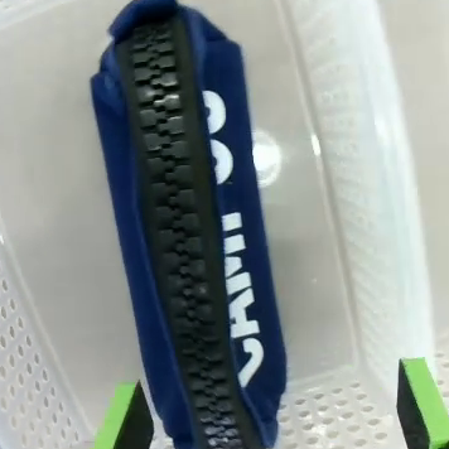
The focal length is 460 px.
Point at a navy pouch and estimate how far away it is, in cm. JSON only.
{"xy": [169, 88], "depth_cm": 14.5}
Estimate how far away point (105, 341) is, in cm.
26.0
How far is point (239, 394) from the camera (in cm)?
17.2
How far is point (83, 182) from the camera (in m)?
0.235
